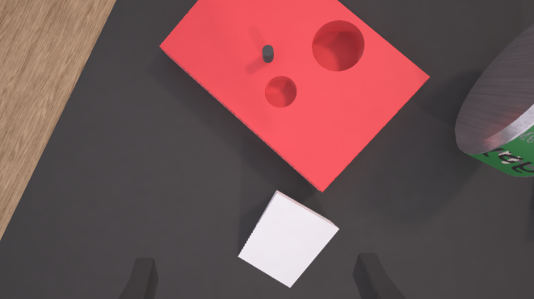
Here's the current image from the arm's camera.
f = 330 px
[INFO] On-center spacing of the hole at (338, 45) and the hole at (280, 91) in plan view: 46 millimeters
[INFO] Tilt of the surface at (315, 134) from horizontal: 0°
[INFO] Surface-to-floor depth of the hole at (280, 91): 9 millimeters
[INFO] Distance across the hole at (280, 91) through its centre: 21 millimeters
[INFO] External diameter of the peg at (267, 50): 7 millimeters
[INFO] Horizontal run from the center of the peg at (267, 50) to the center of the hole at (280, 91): 24 millimeters
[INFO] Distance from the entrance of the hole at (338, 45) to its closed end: 17 millimeters
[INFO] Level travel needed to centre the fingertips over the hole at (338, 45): 131 millimeters
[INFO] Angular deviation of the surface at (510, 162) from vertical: 12°
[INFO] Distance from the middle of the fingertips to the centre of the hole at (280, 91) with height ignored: 94 millimeters
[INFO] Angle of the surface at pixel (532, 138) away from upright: 38°
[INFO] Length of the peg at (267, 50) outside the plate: 13 millimeters
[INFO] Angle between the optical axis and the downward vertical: 4°
